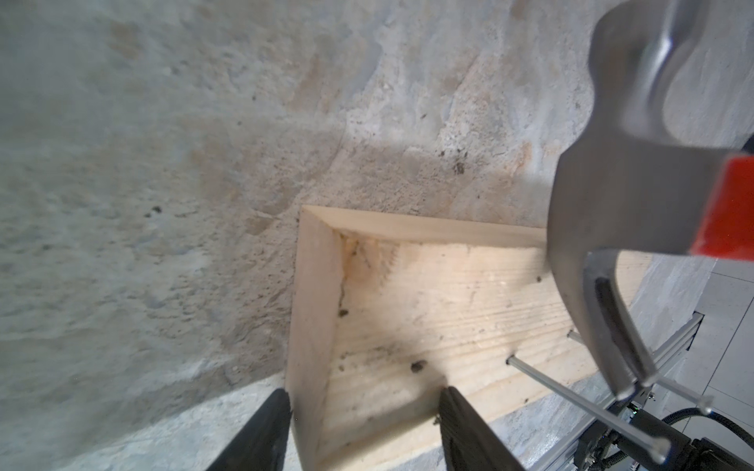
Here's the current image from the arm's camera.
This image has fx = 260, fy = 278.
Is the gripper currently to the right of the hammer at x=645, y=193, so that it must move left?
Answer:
No.
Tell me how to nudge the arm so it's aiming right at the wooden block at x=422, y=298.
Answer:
Right 1.5 centimetres, up 4.4 centimetres.
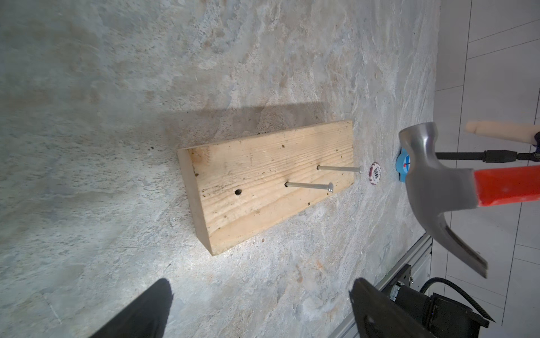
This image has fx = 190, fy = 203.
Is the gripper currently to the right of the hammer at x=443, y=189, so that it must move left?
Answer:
No.
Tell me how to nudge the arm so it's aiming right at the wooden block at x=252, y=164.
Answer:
Left 0.8 centimetres, up 2.6 centimetres.
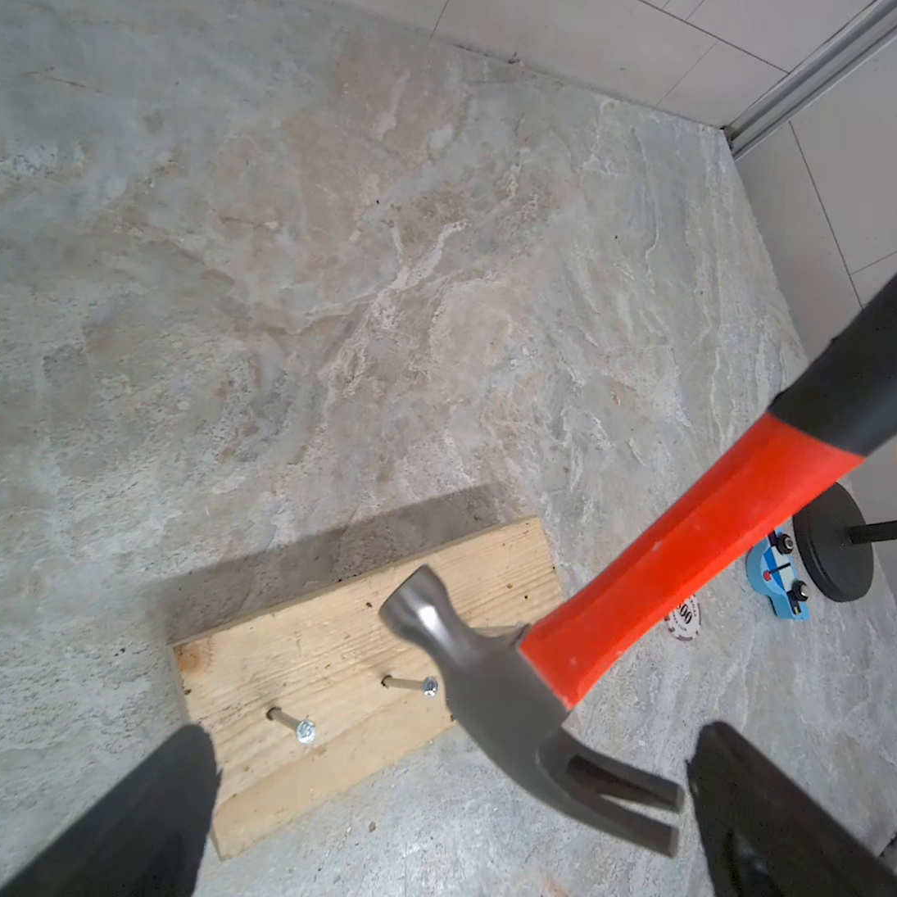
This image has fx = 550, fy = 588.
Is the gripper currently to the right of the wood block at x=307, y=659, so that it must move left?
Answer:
Yes.
